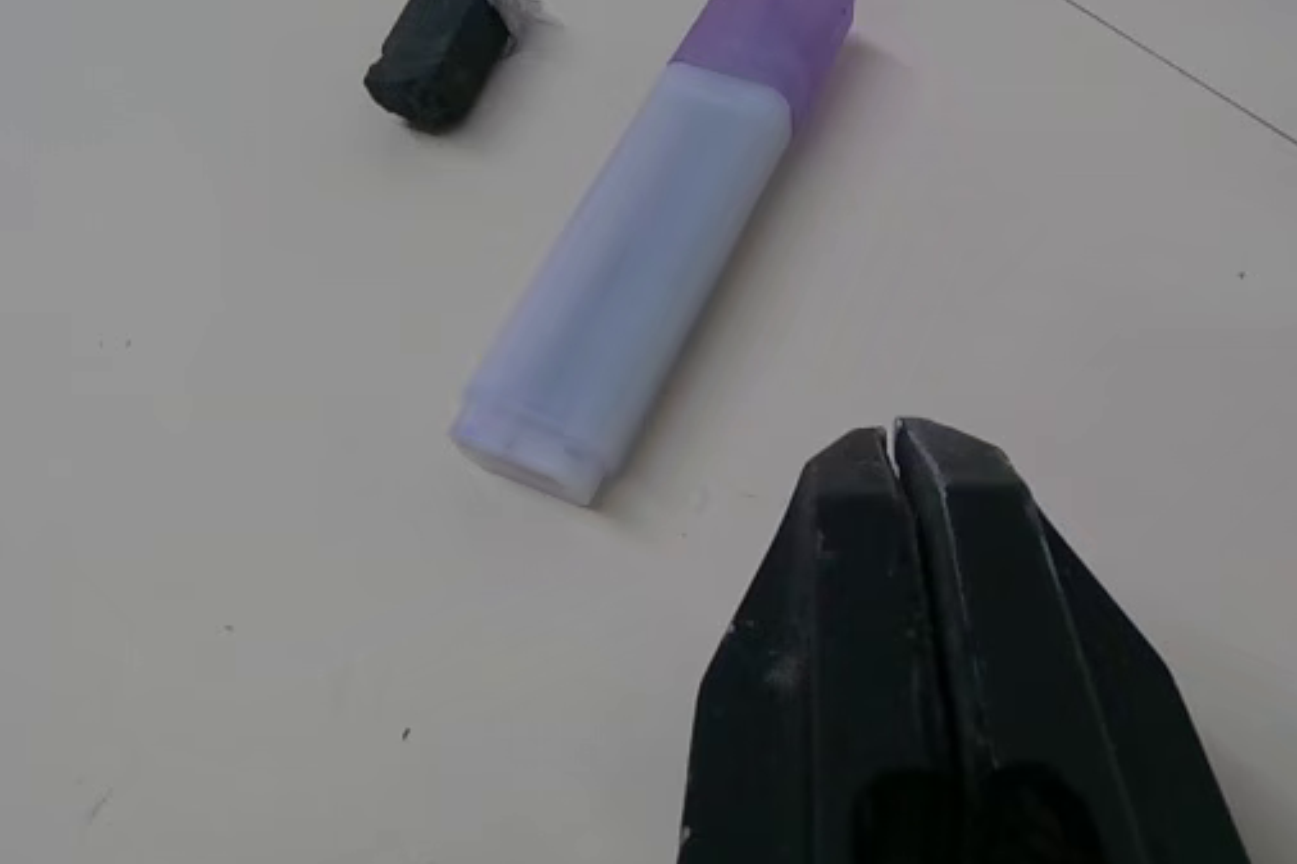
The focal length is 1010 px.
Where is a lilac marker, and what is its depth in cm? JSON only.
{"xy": [562, 393], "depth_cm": 15.5}
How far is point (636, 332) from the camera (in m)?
0.16
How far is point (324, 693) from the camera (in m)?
0.14
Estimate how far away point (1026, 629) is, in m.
0.07
